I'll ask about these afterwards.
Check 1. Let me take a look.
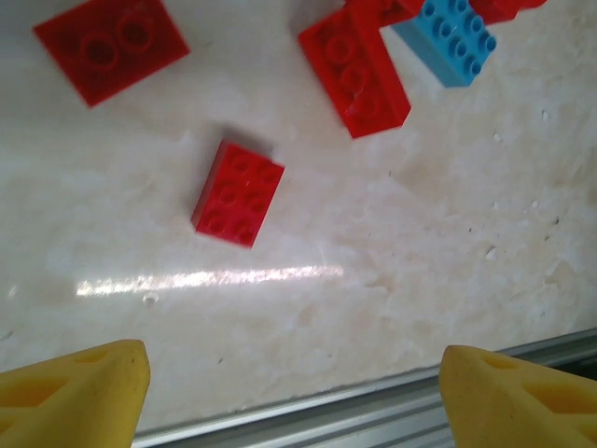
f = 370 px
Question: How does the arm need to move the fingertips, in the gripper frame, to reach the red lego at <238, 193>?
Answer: left: 2.9cm, up: 0.6cm and forward: 10.3cm

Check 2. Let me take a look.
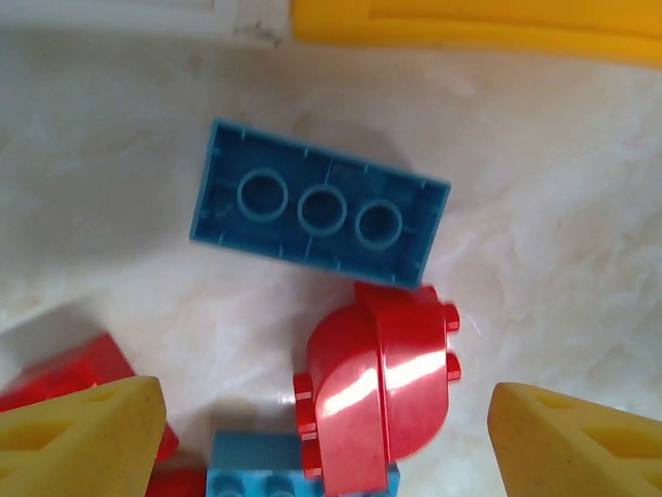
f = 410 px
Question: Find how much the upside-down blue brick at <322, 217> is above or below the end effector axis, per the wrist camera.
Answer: up: 3.1cm

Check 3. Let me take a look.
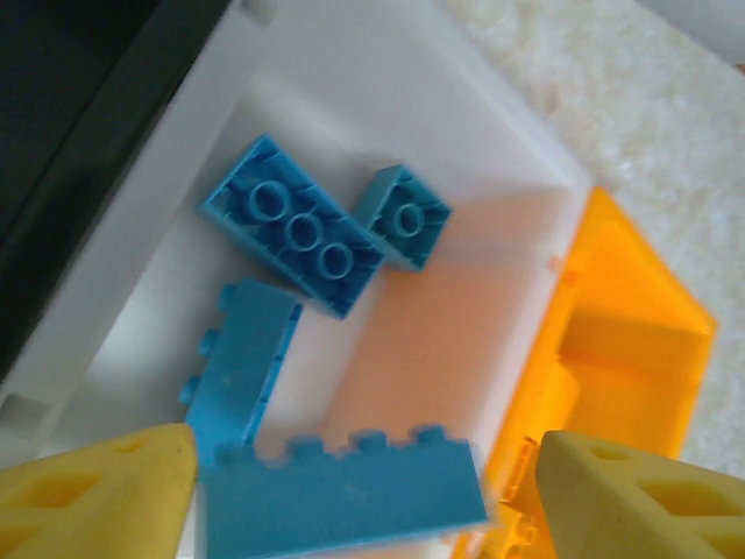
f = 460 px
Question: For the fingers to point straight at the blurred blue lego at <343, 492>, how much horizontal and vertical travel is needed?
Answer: left: 0.5cm and down: 1.0cm

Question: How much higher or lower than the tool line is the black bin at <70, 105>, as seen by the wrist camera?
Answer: up: 6.0cm

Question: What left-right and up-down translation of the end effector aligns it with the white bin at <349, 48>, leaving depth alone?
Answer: left: 0.6cm and up: 7.5cm

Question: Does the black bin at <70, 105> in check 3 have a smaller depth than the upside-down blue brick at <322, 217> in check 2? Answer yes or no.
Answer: no

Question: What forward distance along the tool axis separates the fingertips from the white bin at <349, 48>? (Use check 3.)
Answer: 7.6cm

